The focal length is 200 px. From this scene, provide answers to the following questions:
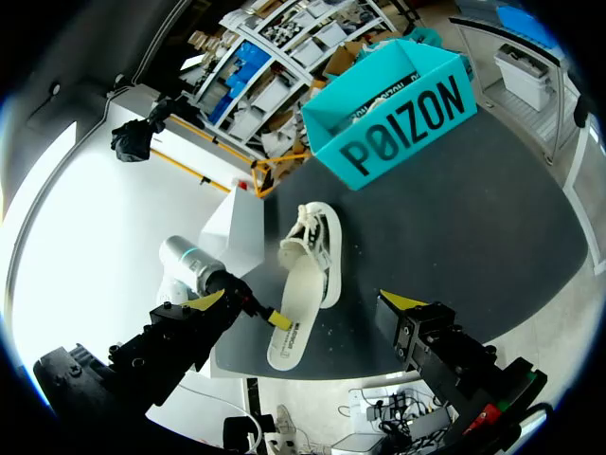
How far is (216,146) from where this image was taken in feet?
7.21

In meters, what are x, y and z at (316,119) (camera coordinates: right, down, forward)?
(0.041, -0.339, 0.583)

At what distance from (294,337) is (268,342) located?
9.71 inches

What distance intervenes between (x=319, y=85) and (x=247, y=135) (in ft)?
3.62

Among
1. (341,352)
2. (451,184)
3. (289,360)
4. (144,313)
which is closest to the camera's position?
(289,360)

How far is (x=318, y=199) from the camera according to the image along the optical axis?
0.58m

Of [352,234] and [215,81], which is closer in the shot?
[352,234]

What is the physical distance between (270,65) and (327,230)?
7.260 ft

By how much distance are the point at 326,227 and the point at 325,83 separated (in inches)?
73.19

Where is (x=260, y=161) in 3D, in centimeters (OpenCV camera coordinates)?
(-53.9, -79.3, 238.7)

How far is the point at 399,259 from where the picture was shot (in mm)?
338

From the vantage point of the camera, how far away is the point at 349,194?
49.4 cm

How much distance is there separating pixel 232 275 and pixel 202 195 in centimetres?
200.9

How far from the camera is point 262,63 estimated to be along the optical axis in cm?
153.0

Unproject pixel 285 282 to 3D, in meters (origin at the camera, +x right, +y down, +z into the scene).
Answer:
(-0.051, 0.159, 0.543)

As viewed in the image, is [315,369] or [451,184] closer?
[451,184]

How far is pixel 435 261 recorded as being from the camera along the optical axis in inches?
11.24

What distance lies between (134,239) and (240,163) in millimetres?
1626

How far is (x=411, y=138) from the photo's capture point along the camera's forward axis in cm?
35.4

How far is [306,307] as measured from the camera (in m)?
0.34

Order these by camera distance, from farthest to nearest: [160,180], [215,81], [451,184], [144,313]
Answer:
1. [215,81]
2. [160,180]
3. [144,313]
4. [451,184]

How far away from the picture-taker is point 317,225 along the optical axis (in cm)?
45.0
